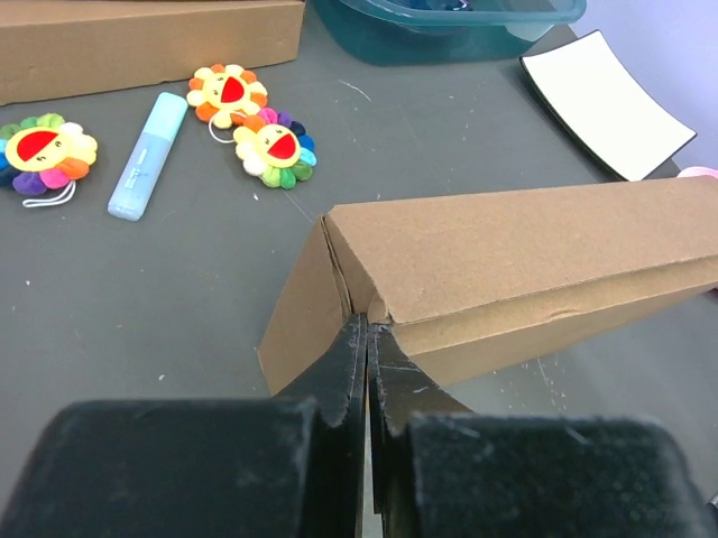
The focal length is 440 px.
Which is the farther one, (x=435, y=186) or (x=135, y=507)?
(x=435, y=186)

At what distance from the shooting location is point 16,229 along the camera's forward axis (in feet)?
0.970

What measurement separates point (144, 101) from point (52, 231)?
13.8 centimetres

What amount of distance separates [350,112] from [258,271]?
20.4 cm

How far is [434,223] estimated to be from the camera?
0.169m

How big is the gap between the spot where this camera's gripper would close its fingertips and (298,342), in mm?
71

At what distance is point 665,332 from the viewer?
46.2 centimetres

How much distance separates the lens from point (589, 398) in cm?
39.4

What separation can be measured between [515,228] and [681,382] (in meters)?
0.392

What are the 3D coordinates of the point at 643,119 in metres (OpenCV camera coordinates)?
(0.389, -0.210, 0.605)

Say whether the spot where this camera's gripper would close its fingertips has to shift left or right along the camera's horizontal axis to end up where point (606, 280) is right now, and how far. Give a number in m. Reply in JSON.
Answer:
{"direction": "right", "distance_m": 0.098}

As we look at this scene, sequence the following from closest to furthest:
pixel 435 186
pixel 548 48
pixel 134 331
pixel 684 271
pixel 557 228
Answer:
pixel 557 228 → pixel 684 271 → pixel 134 331 → pixel 435 186 → pixel 548 48

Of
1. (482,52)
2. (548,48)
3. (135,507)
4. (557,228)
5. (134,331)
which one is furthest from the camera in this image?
(548,48)

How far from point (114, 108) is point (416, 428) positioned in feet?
1.357

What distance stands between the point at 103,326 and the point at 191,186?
0.417 ft

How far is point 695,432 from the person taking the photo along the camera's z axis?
0.419 m

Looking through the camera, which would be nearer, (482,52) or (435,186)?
(435,186)

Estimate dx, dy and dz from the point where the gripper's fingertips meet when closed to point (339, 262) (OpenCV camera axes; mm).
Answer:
(-10, -22, 8)

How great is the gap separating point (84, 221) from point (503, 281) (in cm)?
29.9

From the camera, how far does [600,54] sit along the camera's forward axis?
0.633m

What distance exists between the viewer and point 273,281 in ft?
1.120

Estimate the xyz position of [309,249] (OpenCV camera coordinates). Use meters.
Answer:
(-0.023, -0.008, 0.178)

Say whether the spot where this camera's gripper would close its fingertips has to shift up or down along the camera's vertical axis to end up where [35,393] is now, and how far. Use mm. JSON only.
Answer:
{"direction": "down", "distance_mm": 56}

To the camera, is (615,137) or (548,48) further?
(548,48)

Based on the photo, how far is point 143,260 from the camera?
12.41 inches

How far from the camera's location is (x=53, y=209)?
12.15 inches

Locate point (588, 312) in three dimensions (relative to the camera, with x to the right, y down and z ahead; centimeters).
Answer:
(9.6, 1.8, 18.8)
